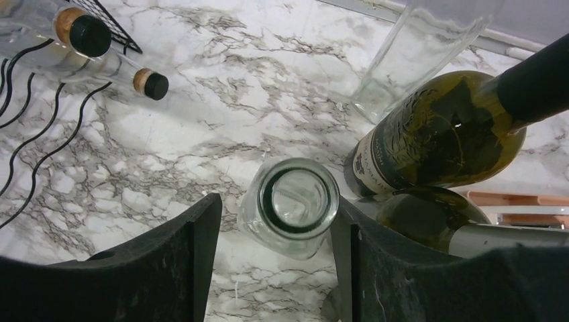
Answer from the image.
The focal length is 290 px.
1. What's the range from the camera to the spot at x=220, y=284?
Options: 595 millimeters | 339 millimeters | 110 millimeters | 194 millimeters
339 millimeters
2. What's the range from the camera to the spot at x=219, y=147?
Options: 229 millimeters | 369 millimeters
369 millimeters
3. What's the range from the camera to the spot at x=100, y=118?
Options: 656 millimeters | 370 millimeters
370 millimeters
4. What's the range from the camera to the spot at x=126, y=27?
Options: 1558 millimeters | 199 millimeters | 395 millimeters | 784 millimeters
395 millimeters
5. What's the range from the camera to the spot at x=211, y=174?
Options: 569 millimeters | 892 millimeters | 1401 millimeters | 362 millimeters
362 millimeters
